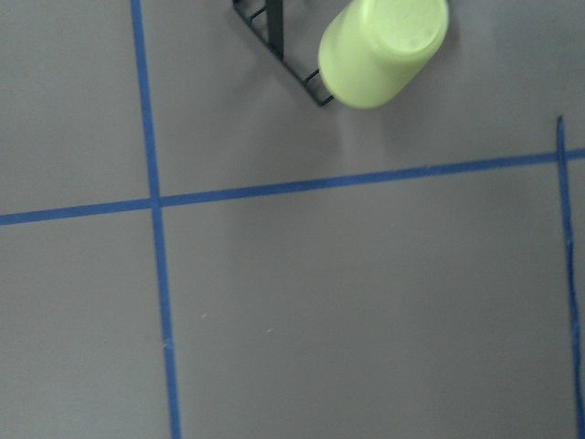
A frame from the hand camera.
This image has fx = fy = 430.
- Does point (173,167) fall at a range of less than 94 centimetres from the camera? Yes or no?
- yes
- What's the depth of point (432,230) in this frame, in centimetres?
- about 42.3 centimetres
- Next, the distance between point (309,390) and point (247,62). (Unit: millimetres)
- about 329 millimetres
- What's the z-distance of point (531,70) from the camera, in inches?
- about 16.6 inches
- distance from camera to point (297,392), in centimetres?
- about 42.1 centimetres
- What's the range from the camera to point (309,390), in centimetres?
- about 42.2 centimetres
